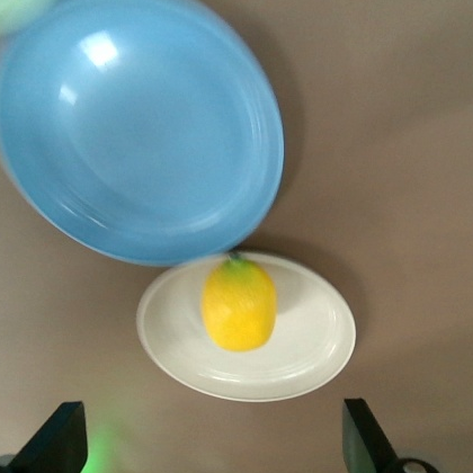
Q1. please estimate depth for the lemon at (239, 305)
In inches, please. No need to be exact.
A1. Approx. 13 inches

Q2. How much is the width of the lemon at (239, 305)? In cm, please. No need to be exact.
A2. Approx. 6 centimetres

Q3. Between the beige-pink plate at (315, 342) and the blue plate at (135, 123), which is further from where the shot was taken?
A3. The beige-pink plate

